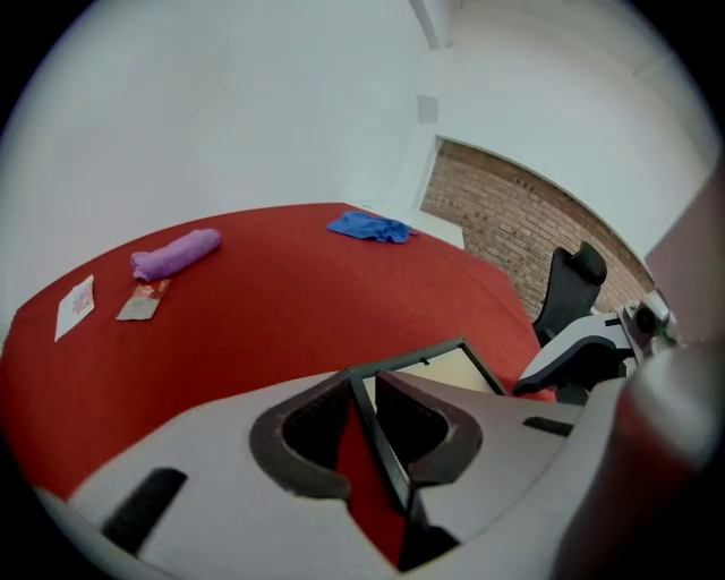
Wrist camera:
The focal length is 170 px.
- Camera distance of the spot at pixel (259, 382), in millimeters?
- Maybe 117 mm.
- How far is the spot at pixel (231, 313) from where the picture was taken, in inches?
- It's 6.3 in away.
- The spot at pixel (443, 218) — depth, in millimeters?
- Estimated at 1465 mm.
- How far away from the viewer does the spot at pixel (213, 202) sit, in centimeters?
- Estimated at 34.7 cm.
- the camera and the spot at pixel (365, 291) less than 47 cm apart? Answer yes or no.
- Yes.
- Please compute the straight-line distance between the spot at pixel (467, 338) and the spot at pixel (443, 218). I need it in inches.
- Straight line: 62.2 in.
